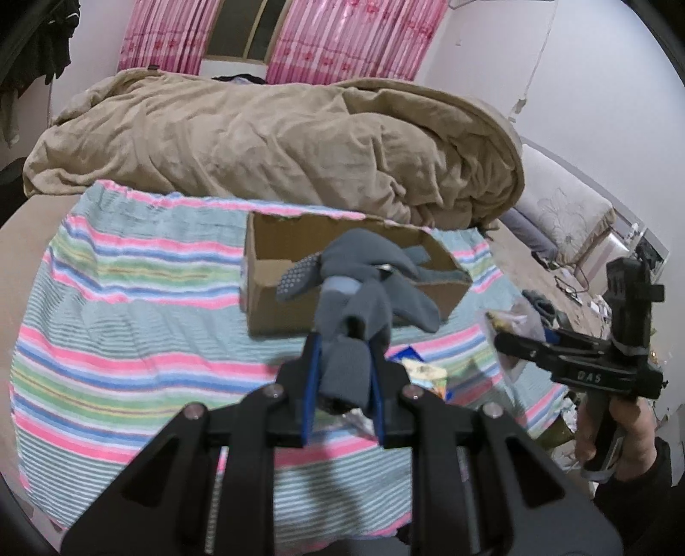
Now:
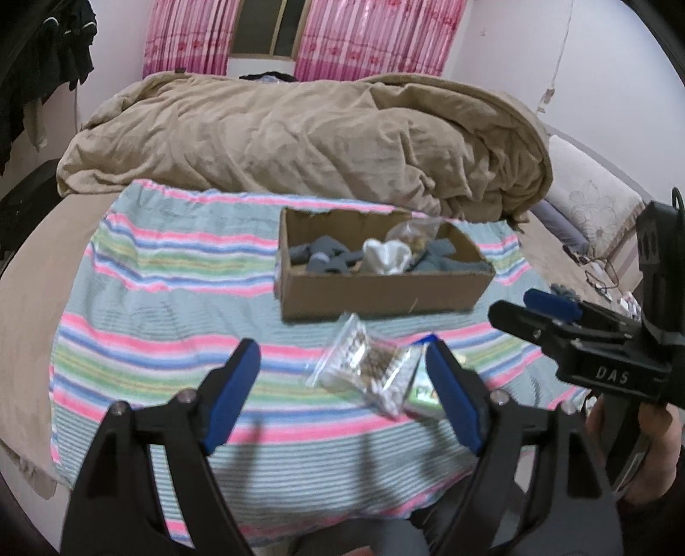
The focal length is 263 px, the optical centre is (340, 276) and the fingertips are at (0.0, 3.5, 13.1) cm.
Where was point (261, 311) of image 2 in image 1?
[226, 324]
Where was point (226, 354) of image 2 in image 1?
[190, 374]
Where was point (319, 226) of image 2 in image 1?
[287, 232]
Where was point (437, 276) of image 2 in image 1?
[414, 287]
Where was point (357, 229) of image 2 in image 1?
[327, 236]
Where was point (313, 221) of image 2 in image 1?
[281, 227]
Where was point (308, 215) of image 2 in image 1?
[277, 220]
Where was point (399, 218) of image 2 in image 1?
[372, 225]
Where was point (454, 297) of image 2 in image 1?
[430, 307]
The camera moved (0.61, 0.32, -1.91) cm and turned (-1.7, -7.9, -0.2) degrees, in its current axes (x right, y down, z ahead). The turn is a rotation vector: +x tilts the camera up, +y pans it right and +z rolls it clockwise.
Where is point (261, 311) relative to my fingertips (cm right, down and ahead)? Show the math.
In image 1: (226, 324)
Lens distortion: small
Without the rotation = (226, 324) rotated by (1.7, 7.9, 0.2) degrees = (267, 314)
Parallax in x = 267 - 261 = 6 px, too small to triangulate
Estimated depth ~ 26.9 cm
Right of the camera ~ -8.4 cm
Down from the camera ~ 3.7 cm
From the fingertips = (right, down, depth) - fingertips = (-8.4, 3.7, 26.9) - (0.0, 3.5, 13.1) = (-8.4, 0.2, 13.8) cm
Between the fingers? no
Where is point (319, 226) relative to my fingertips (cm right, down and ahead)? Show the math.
In image 1: (287, 232)
Lens distortion: small
Without the rotation = (287, 232) rotated by (1.7, 7.9, 0.2) degrees = (324, 225)
Parallax in x = 324 - 319 = 5 px, too small to triangulate
Estimated depth ~ 33.2 cm
Right of the camera = (x - centre x) * depth / focal length = (319 - 340) * 33.2 / 263 = -2.7 cm
Down from the camera = (y - centre y) * depth / focal length = (226 - 276) * 33.2 / 263 = -6.3 cm
From the fingertips = (right, down, depth) - fingertips = (-2.7, -6.3, 33.2) - (0.0, 3.5, 13.1) = (-2.7, -9.8, 20.1) cm
Between the fingers? no
